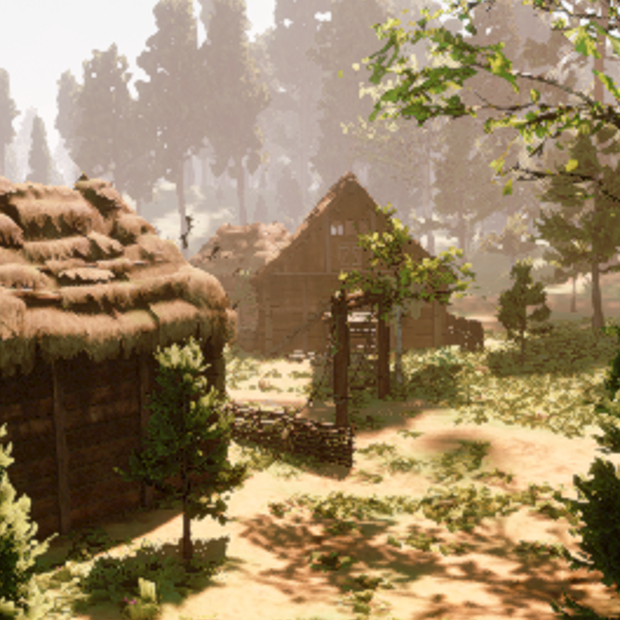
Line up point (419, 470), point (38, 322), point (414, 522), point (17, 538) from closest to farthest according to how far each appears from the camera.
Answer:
point (17, 538) → point (38, 322) → point (414, 522) → point (419, 470)

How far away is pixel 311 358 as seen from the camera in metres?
29.5

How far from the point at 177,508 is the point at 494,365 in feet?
51.4

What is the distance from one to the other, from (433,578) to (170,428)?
15.8 feet

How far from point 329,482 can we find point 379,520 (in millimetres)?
2446

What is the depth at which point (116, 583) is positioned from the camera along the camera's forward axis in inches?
441

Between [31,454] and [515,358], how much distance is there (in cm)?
2034

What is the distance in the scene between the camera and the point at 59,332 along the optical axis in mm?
12169

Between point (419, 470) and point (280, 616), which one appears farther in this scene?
point (419, 470)

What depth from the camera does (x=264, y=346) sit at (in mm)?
35405

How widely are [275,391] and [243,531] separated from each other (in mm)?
12420

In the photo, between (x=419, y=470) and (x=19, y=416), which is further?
(x=419, y=470)

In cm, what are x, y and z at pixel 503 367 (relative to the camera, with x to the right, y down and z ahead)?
(641, 204, 2701)

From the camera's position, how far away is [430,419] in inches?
828

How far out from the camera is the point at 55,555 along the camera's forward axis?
1226cm

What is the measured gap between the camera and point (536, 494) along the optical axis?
15804mm

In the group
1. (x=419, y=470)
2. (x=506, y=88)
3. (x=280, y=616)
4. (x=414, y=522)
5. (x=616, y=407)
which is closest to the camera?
(x=616, y=407)

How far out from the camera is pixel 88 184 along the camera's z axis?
15.1 m

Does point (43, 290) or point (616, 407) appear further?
point (43, 290)

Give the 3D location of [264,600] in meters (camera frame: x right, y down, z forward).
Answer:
(-0.72, 4.33, 11.02)

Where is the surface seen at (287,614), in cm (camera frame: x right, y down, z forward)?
(-36, 438, 1066)

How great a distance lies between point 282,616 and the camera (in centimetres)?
1058

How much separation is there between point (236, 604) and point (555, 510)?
22.8ft
